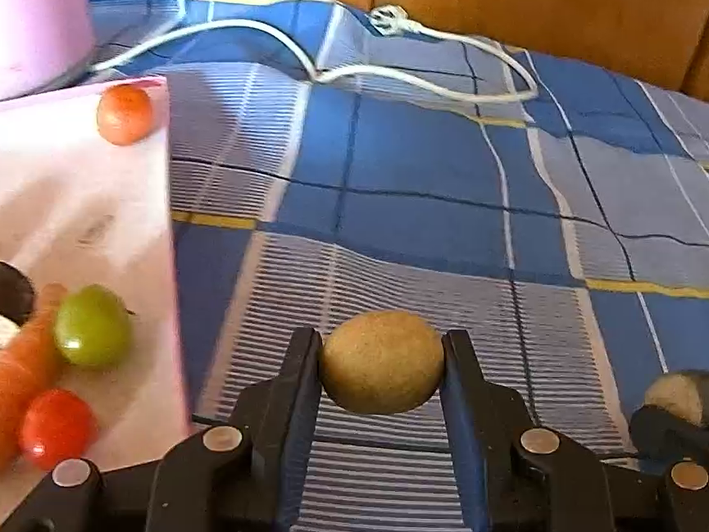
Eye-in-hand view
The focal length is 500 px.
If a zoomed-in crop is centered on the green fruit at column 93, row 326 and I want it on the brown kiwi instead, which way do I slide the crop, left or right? right
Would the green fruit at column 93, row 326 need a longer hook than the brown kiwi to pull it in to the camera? yes
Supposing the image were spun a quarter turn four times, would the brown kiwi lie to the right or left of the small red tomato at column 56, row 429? right
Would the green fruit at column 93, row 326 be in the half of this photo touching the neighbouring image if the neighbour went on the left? yes
